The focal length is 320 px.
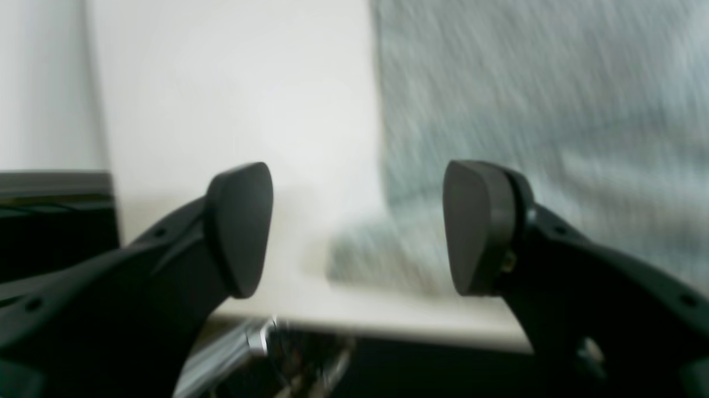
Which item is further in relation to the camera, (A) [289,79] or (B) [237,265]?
(A) [289,79]

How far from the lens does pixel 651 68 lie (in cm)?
15.9

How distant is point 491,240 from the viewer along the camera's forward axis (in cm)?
7.4

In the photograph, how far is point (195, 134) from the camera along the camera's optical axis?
0.285 meters

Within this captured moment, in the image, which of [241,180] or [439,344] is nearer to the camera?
[241,180]

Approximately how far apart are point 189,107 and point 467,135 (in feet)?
0.787

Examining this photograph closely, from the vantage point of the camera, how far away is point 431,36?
20.4 centimetres

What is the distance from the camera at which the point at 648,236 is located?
160 mm

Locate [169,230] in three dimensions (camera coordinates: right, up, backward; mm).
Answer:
(-43, -7, -75)

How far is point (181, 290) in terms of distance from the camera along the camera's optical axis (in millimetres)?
73

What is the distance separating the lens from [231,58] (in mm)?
269

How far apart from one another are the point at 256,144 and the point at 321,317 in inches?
5.70

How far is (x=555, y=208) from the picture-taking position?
17.8 centimetres

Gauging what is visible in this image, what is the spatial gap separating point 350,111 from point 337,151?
0.098ft

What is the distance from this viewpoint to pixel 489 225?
0.073 metres

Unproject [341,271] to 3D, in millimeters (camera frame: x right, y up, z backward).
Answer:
(-9, -53, -230)

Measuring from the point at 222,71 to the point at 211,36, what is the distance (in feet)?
0.110

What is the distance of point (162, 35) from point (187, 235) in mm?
311

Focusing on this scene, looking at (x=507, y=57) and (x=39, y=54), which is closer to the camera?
(x=507, y=57)

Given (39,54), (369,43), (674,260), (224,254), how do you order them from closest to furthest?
1. (224,254)
2. (674,260)
3. (369,43)
4. (39,54)

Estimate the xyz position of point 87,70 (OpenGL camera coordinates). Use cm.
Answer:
(-29.0, 14.0, -35.1)

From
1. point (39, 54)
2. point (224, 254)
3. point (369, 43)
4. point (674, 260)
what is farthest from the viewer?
point (39, 54)

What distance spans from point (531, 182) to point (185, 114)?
284 mm
